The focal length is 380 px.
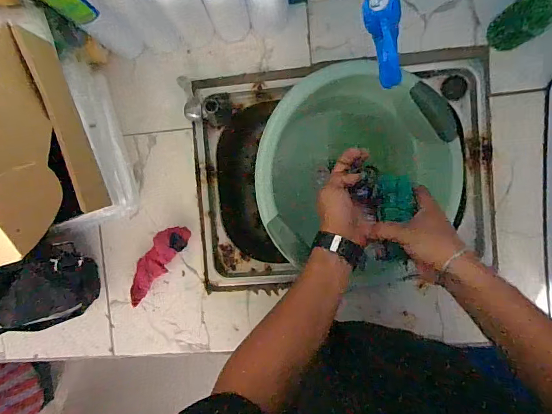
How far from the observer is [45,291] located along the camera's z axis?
1.896 ft

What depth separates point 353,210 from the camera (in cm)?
53.4

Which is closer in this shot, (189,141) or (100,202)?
(100,202)

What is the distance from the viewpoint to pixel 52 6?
459 mm

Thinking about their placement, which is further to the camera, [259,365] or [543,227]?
[543,227]

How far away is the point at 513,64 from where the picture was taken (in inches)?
24.66

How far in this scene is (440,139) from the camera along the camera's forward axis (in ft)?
2.174

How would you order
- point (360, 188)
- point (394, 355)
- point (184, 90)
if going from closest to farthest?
1. point (394, 355)
2. point (360, 188)
3. point (184, 90)

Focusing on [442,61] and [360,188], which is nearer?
[360,188]

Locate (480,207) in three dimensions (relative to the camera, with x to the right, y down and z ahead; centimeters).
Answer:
(33.5, 0.1, 65.7)

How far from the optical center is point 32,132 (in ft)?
1.174

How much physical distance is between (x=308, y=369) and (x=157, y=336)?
35.3 cm

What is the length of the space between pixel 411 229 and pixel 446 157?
8.97 inches

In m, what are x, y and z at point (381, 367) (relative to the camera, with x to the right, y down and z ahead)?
(0.127, 0.195, 0.475)

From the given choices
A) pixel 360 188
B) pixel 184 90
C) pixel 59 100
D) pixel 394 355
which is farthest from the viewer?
pixel 184 90

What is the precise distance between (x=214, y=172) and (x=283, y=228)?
185 millimetres

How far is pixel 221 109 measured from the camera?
2.154 ft

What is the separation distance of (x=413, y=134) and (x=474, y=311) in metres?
0.319

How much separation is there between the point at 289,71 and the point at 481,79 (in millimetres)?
307

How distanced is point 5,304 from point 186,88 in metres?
0.444

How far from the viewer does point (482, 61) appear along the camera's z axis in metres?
0.635

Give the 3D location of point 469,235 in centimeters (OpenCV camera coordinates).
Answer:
(32.2, 4.7, 66.6)

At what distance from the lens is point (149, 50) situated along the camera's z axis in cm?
63.1
